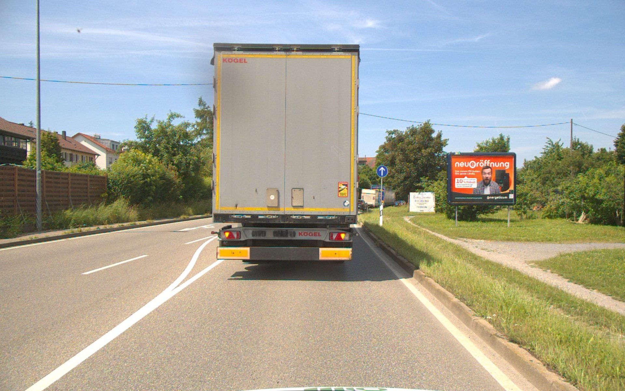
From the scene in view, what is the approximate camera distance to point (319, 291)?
331 inches

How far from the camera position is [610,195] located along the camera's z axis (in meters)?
29.5

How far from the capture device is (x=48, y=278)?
9.35 m

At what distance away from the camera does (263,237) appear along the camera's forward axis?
9.39 meters

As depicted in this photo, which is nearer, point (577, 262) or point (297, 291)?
point (297, 291)

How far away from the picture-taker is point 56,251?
1347 centimetres

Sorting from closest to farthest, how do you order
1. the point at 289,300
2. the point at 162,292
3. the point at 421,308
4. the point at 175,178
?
the point at 421,308, the point at 289,300, the point at 162,292, the point at 175,178

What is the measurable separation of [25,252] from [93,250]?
5.14 ft

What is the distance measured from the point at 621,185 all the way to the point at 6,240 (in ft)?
86.9

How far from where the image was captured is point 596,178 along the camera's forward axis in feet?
101

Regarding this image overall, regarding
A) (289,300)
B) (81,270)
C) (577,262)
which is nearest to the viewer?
(289,300)

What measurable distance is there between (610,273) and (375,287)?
694 centimetres

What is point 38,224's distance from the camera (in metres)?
17.9

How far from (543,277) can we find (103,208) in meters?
17.3

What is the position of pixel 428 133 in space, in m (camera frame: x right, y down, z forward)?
(11.28, -5.69, 53.42)

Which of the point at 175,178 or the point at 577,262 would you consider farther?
the point at 175,178

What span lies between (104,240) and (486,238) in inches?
659

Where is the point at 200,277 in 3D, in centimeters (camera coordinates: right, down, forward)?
(-213, 148, 958)

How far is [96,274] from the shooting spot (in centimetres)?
982

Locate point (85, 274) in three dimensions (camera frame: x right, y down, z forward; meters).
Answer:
(-4.27, 1.44, 9.68)

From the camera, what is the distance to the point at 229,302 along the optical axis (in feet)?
24.4

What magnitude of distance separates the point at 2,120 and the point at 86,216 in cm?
3520
